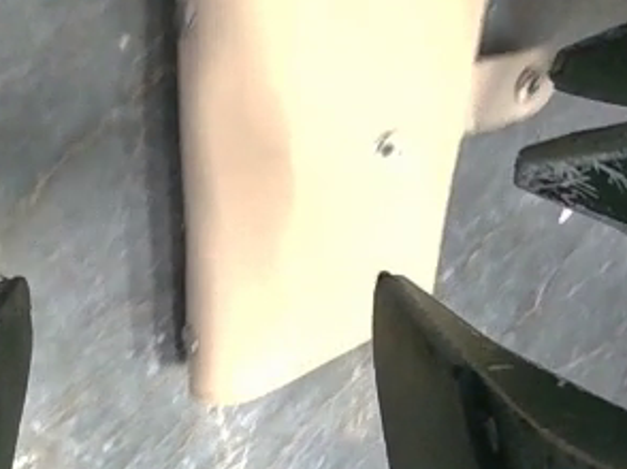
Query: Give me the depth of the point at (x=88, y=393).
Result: 7.2 inches, roughly.
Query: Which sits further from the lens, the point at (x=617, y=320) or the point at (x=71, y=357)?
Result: The point at (x=617, y=320) is deeper.
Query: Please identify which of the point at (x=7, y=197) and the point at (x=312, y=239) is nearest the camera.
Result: Should be the point at (x=7, y=197).
